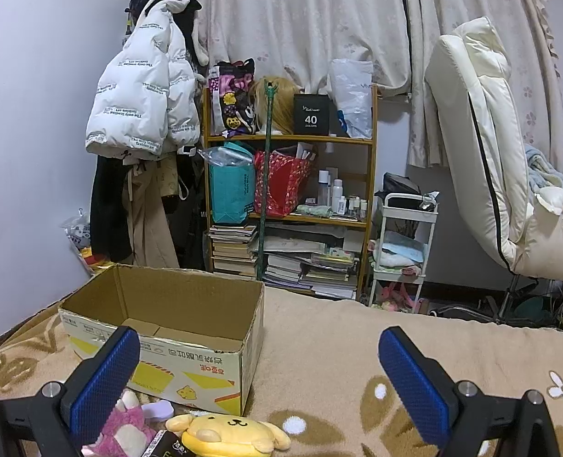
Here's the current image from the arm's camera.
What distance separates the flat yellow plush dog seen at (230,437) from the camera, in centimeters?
about 19.8 cm
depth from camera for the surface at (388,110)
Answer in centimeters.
about 119.0 cm
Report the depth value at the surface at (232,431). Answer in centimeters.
about 20.5 cm
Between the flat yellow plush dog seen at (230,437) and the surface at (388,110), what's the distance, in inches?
about 53.3 in
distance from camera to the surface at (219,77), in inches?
about 38.9 in
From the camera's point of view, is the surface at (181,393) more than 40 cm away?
nope
